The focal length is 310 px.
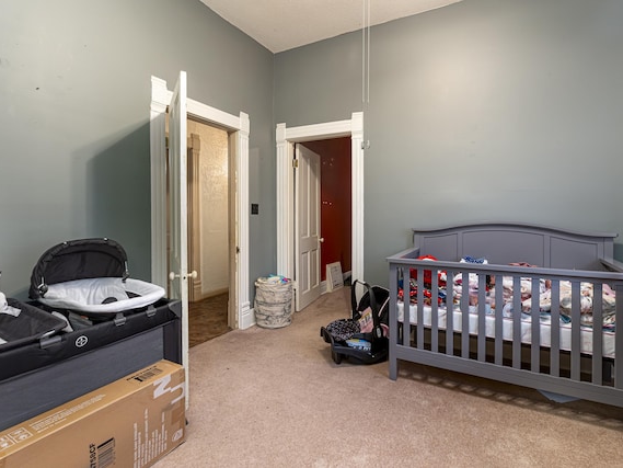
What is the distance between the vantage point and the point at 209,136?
4379mm

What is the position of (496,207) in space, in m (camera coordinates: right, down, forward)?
(1.57, -0.22, 2.58)

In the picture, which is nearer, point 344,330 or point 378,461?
point 378,461

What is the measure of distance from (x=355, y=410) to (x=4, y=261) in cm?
199

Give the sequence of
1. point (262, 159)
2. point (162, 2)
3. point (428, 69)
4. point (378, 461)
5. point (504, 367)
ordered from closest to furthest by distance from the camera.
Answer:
1. point (378, 461)
2. point (504, 367)
3. point (162, 2)
4. point (428, 69)
5. point (262, 159)

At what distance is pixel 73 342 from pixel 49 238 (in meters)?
0.89

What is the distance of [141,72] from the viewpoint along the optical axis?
2239mm

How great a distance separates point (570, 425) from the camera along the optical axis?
1588 millimetres

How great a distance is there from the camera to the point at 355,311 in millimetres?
2847

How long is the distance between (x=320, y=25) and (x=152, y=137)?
6.40ft

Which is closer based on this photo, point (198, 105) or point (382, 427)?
point (382, 427)

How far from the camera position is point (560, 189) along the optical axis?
2349 millimetres

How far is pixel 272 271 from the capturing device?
359cm

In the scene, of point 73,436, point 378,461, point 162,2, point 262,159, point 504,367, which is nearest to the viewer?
point 73,436

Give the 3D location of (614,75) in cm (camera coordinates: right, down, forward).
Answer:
(220, -115, 217)

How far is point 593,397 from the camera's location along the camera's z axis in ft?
5.18

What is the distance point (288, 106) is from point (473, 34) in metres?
1.89

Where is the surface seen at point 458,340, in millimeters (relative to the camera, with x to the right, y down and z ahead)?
(1138, 819, 2364)

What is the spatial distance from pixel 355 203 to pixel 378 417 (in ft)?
6.50

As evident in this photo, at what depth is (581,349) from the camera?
164 centimetres

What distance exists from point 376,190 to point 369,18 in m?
1.60

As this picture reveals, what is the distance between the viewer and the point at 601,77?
7.22 ft

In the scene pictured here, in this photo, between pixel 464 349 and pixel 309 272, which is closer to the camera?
pixel 464 349
